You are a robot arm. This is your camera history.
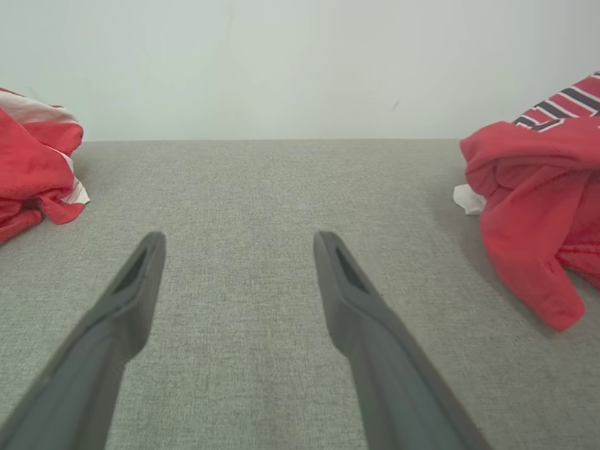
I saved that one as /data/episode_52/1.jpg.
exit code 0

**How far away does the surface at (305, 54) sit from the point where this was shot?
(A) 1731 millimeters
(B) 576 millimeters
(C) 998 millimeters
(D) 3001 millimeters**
(B)

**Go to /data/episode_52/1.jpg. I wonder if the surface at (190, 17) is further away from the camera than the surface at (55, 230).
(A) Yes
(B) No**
(A)

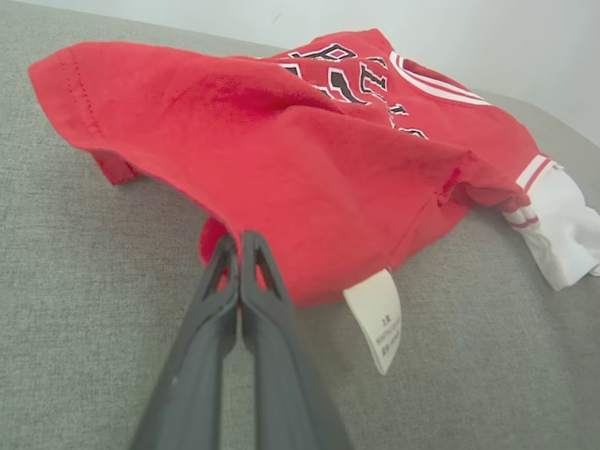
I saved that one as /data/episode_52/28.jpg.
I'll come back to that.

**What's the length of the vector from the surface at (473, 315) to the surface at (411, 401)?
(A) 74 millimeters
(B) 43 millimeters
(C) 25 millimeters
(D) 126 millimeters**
(A)

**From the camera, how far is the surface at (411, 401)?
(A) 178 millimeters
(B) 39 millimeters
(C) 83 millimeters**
(A)

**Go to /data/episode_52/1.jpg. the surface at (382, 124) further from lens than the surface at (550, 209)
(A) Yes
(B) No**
(A)

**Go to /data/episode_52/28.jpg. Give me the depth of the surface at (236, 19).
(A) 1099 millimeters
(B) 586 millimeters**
(B)

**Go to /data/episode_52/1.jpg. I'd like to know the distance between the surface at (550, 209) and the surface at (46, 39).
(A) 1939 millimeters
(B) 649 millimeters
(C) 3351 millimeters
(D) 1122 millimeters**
(B)

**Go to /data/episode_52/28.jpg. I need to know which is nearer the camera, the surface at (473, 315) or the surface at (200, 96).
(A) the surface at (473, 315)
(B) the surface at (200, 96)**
(B)

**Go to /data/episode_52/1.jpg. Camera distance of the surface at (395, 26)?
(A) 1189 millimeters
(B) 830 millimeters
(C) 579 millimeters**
(C)

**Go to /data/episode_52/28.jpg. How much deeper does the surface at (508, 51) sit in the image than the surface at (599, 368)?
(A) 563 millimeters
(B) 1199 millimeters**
(A)

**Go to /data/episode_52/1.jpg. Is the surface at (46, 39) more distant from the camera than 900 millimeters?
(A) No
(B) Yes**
(A)

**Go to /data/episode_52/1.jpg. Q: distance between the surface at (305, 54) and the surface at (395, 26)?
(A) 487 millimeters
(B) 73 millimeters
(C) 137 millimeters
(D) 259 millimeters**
(C)

